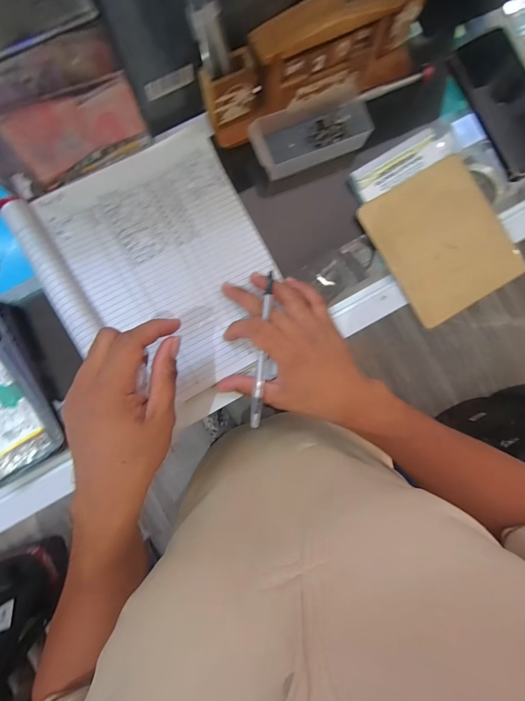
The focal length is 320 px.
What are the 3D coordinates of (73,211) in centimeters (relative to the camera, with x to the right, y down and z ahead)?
(-19.3, -14.2, 32.5)

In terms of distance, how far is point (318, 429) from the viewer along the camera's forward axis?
38.3cm

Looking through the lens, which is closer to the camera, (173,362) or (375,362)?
(173,362)

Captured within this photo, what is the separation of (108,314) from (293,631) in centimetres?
29.6

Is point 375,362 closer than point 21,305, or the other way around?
point 21,305

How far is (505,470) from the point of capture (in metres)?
0.317

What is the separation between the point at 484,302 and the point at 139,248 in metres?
1.533

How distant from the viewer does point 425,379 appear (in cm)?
142.4

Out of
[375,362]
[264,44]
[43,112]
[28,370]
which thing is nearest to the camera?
[43,112]

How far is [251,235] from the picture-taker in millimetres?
349

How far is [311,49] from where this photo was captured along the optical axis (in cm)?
29.1

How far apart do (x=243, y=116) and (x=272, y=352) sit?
0.833 feet

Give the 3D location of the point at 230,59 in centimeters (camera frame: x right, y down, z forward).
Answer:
(-2.9, -26.0, 28.5)

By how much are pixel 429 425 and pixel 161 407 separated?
25.9 centimetres

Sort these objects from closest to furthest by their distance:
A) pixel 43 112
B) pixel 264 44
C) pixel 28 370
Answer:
pixel 43 112 < pixel 264 44 < pixel 28 370

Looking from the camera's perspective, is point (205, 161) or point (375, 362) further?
point (375, 362)

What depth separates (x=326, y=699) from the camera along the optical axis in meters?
0.136

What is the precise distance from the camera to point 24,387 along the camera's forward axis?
315mm

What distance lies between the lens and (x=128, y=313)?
0.324m

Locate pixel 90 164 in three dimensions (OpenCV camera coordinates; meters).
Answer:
(-0.176, -0.190, 0.326)

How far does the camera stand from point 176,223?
1.107ft

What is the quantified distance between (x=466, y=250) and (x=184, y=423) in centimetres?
35.6

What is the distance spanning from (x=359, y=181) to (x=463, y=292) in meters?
0.167
